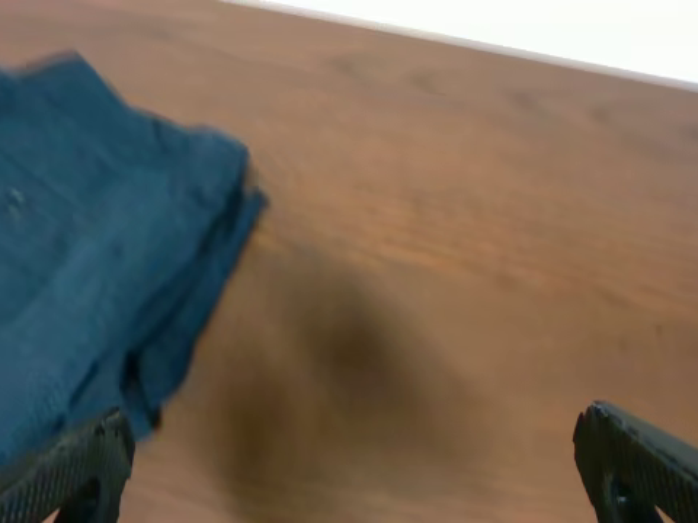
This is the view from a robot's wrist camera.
- pixel (160, 86) observed depth (inches): 17.5
- pixel (692, 313) depth estimate (inches): 14.6
- straight-line distance pixel (160, 86) to pixel (679, 487) (inches): 19.0
- estimated depth of pixel (185, 427) (inches): 10.8
- pixel (679, 487) range from camera (inches): 2.6
- pixel (343, 124)-pixel (342, 269) closer to camera: pixel (342, 269)
